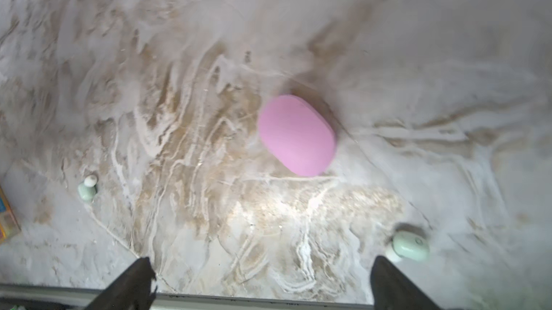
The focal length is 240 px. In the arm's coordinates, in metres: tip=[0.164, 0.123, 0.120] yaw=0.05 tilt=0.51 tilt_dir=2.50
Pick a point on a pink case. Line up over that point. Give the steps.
Pink case: at (297, 136)
Going straight down, the gripper lands at: (313, 179)
Offset right in the image ≈ -0.007 m
Offset up in the image ≈ 0.036 m
Image right, in the arm's axes = (cos(yaw), sin(yaw)) = (cos(0.05), sin(0.05)) = (0.999, 0.050)
Image up, in the arm's axes = (-sin(yaw), cos(yaw)) = (-0.050, 0.999)
Move = offset right × image right + offset up × image up = -0.007 × (0.999, 0.050) + 0.036 × (-0.050, 0.999) = (-0.009, 0.036) m
Goal = tip + move = (0.164, 0.123) + (-0.009, 0.036) = (0.155, 0.159) m
Distance to move = √((-0.009)² + 0.036²) = 0.037 m
Already lined up (within 0.02 m)? 0.037 ≥ 0.02, so no
